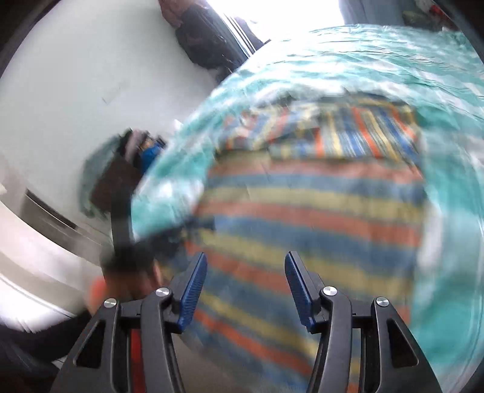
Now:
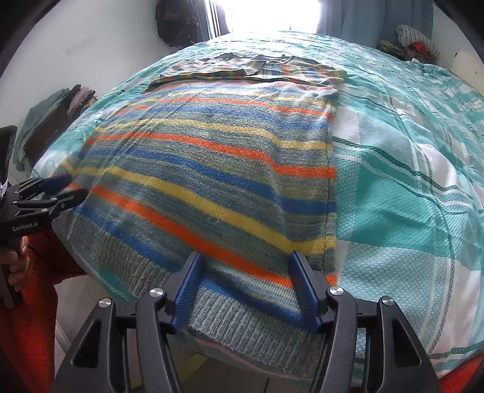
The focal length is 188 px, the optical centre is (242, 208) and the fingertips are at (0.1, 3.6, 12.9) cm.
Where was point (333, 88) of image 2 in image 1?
[420, 174]
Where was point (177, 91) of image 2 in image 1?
[256, 187]
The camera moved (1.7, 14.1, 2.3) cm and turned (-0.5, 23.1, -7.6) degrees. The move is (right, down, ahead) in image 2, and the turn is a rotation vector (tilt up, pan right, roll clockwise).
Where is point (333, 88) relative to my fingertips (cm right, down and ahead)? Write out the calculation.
Same point in image 1: (420, 174)
Lens distortion: too large to triangulate
Depth by eye ≈ 19.6 cm
Right of the camera ≈ 12.5 cm
Down from the camera ≈ -16.6 cm
Offset = (right, down, depth) - fingertips = (12.5, -16.6, 19.6) - (0.1, 3.6, 12.9) = (12.4, -20.2, 6.7) cm
If I closed now, would that point be between the fingertips? no
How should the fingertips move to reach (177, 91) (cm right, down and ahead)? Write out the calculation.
Same point in image 1: (256, 187)
Lens distortion: too large to triangulate
Depth by eye ≈ 23.1 cm
Right of the camera ≈ -10.0 cm
Down from the camera ≈ -18.0 cm
Offset = (right, down, depth) - fingertips = (-10.0, -18.0, 23.1) - (0.1, 3.6, 12.9) = (-10.1, -21.6, 10.2) cm
If I closed now, would that point be between the fingertips? no
